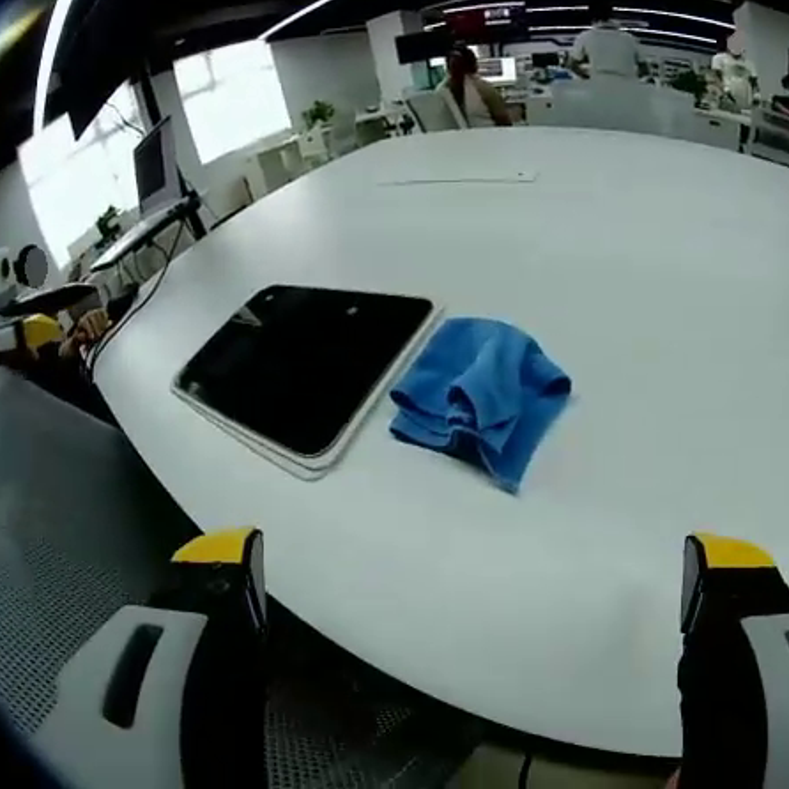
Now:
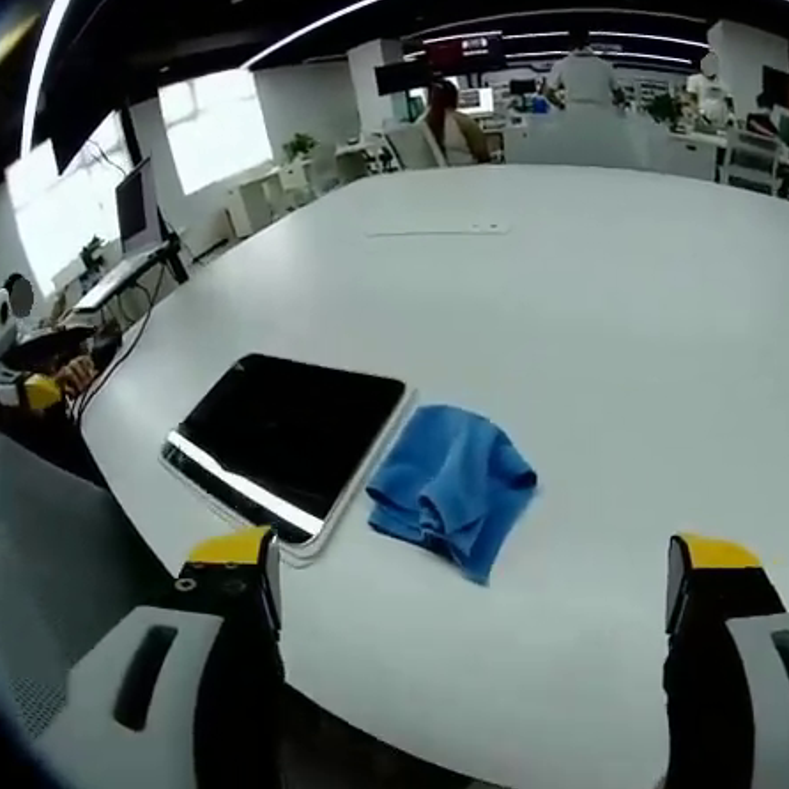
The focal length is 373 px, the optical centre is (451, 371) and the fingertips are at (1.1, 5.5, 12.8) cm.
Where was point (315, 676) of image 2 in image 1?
[324, 605]
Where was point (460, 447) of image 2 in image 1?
[491, 349]
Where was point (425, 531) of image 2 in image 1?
[453, 429]
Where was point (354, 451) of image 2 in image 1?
[376, 367]
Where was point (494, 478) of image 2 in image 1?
[526, 384]
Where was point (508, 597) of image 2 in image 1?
[538, 516]
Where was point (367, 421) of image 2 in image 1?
[390, 340]
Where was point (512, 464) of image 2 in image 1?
[544, 371]
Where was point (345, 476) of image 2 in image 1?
[365, 389]
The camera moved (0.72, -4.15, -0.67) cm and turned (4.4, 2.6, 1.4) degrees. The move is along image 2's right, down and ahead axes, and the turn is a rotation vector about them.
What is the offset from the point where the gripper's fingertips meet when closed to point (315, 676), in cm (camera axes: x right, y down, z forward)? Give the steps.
In image 1: (324, 605)
Lens distortion: too large to triangulate
Estimated depth ≈ 13.8 cm
Right of the camera ≈ -7.2 cm
Down from the camera ≈ 16.2 cm
From the fingertips = (right, down, depth) − fingertips = (-7.2, 16.2, 13.8) − (1.1, 5.5, 12.8) = (-8.3, 10.7, 1.0) cm
Between the fingers? no
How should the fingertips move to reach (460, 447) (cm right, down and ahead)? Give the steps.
In image 1: (491, 349)
Lens distortion: small
Without the rotation = (491, 349) rotated by (-4.4, -2.6, -1.4) degrees = (474, 377)
Shift in y = 377 − 447 = -70 px
Pixels from centre = 377 − 371 = 6 px
Depth = (focal length × move down − pixels from centre × move ahead) ÷ shift = (373 × (-4.15) − 6 × (-0.67)) ÷ (-70) = (-1547.95 − (-4.02)) ÷ (-70) = -1543.93 ÷ (-70) = 22.1 cm
Right of the camera = (x − centre x) × depth ÷ focal length = (460 − 451) × 22.1 ÷ 373 = 0.5 cm
Down from the camera = (y − centre y) × depth ÷ focal length = (447 − 371) × 22.1 ÷ 373 = 4.5 cm
From the fingertips = (right, down, depth) − fingertips = (0.5, 4.5, 22.1) − (1.1, 5.5, 12.8) = (-0.6, -1.0, 9.3) cm
Between the fingers? no
